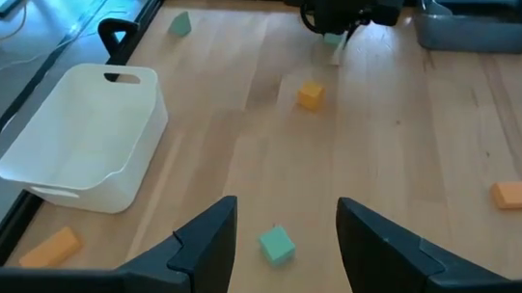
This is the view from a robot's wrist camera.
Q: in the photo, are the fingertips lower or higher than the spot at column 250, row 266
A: In the photo, the fingertips appear higher than the spot at column 250, row 266.
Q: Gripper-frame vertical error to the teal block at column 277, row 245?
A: You'd move 15.4 cm down.
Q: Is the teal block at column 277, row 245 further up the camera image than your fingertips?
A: No.
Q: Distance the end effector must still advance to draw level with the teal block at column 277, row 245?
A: About 19.6 cm, forward only.
